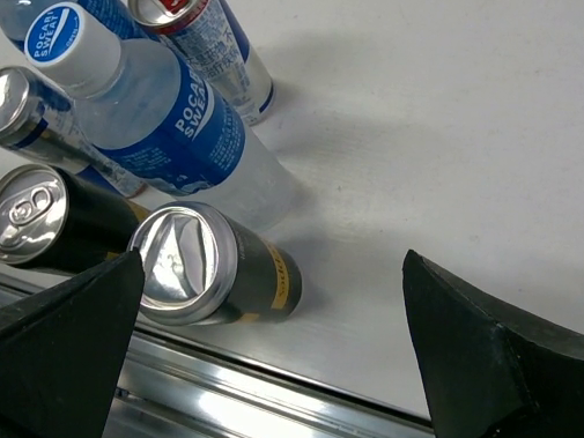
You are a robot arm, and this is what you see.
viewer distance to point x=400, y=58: 353mm.
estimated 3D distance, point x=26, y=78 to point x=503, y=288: 327mm.
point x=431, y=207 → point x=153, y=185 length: 188mm.
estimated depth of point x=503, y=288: 293mm.
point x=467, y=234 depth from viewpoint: 307mm.
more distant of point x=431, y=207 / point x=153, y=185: Point x=431, y=207.
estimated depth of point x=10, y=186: 239mm.
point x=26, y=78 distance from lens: 271mm.
